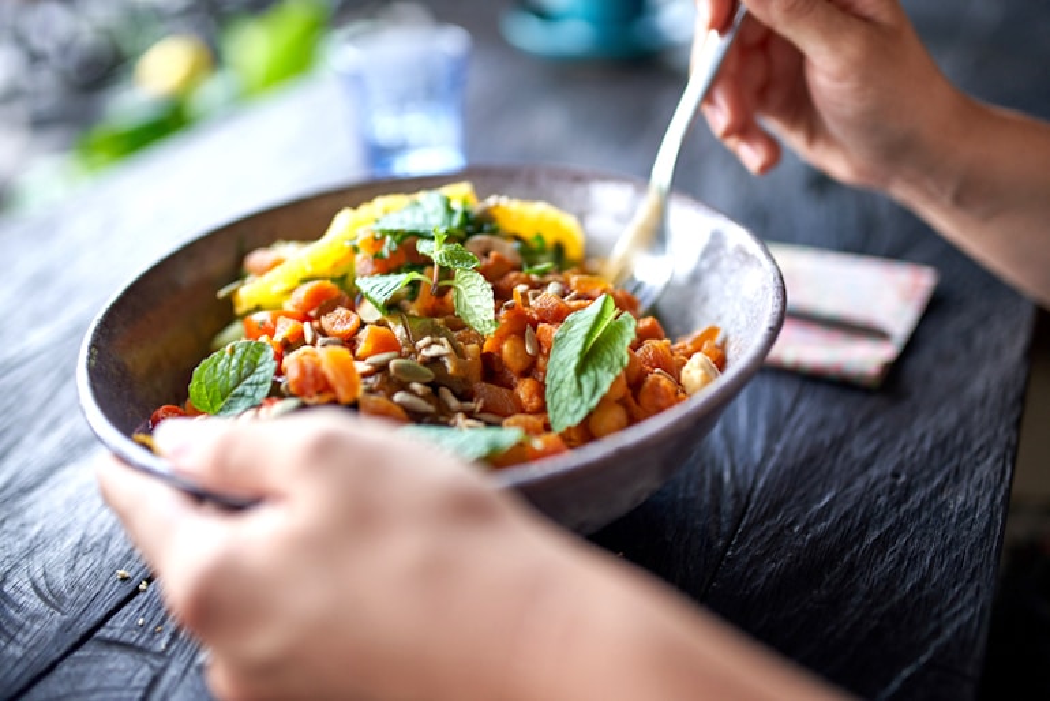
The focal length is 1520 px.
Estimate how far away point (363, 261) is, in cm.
50.6
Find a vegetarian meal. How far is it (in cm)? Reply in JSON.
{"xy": [449, 330], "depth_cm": 47.8}
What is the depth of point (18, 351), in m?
0.62
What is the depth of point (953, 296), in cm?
60.9
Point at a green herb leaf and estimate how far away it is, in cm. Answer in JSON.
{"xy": [587, 360], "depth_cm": 44.9}
